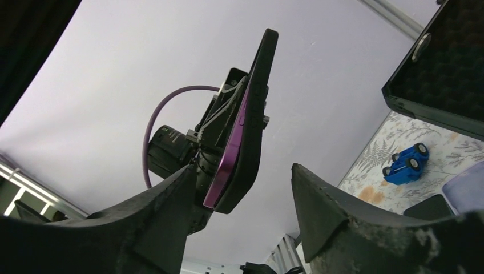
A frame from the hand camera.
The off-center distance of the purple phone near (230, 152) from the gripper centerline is 7 millimetres to the left.
